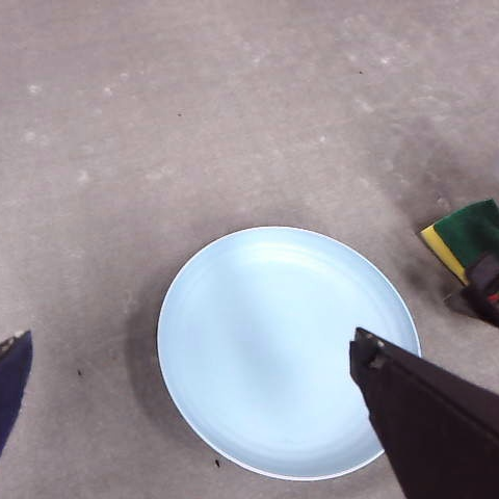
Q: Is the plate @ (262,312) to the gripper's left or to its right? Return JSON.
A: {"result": "right"}
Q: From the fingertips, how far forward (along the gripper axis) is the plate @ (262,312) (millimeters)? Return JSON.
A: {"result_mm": 241}
